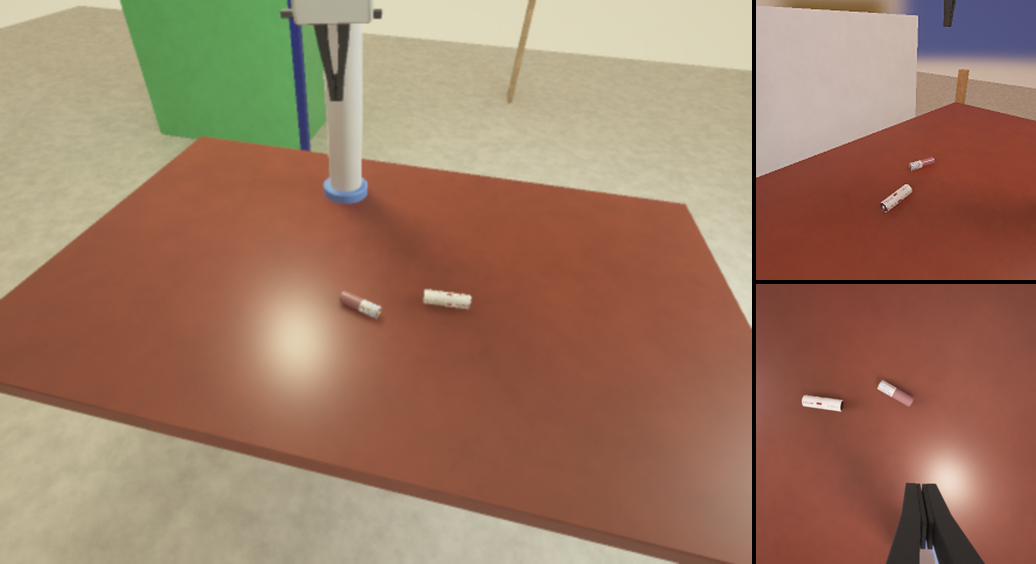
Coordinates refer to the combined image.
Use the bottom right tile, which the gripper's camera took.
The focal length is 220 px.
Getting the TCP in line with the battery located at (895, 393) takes 0.018 m left and 0.021 m up.
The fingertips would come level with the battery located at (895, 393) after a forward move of 0.289 m.
